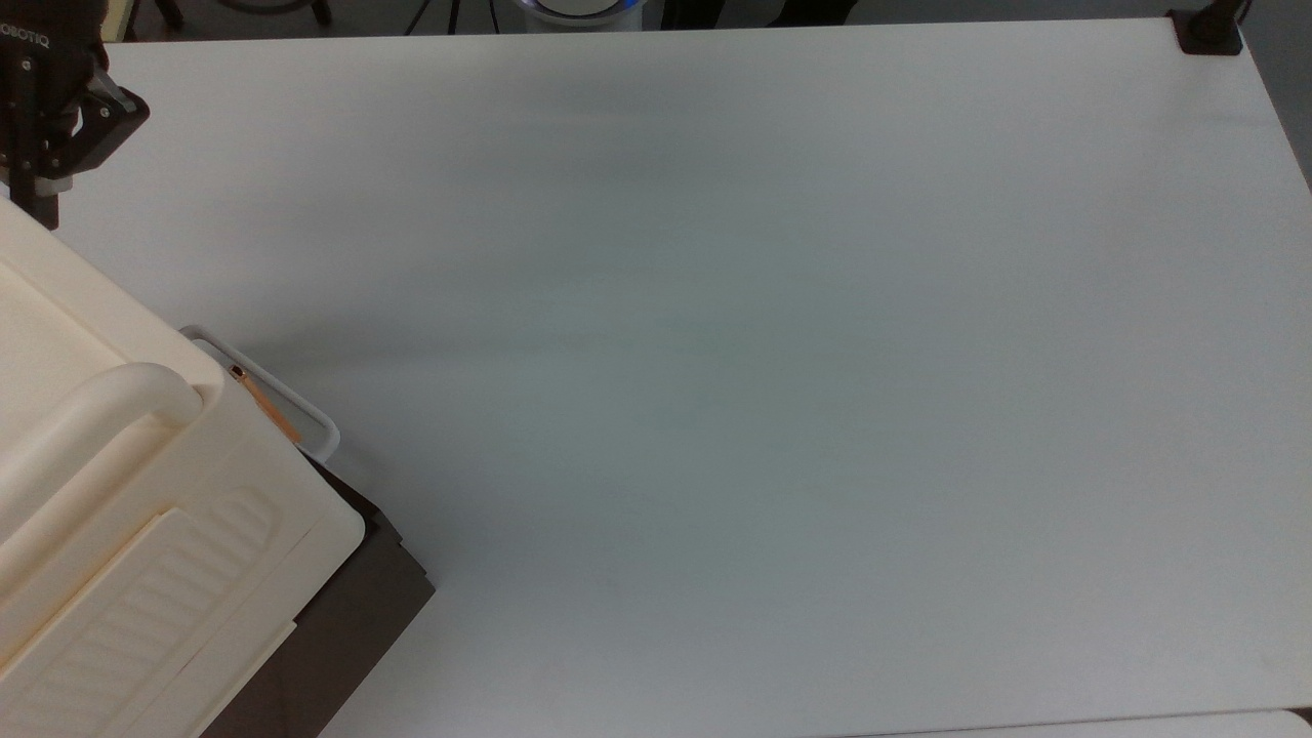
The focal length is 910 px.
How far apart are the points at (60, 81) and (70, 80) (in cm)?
0.6
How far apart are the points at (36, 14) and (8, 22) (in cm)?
3.4
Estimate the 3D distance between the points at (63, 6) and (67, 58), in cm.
2.8
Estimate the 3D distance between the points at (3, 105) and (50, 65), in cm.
4.4
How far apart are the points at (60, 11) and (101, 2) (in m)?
0.027
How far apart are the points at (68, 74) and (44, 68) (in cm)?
1.3
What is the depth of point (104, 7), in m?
0.492
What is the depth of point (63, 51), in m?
0.482
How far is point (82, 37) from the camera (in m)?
0.482
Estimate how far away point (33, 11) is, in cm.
46.0
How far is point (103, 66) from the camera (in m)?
0.499
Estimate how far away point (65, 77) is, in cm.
48.8
